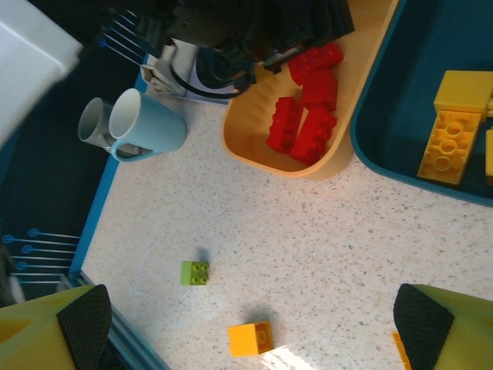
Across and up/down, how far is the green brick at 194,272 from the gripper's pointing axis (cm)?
left by 7.4, then down by 21.0
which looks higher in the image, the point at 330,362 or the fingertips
The fingertips.
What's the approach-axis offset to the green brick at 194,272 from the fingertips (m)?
0.246
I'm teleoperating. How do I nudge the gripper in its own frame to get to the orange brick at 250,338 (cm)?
right by 0.1, then down by 21.9, then forward by 15.2
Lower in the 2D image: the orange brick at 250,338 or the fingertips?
The orange brick at 250,338.
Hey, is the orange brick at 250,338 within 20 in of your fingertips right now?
Yes.
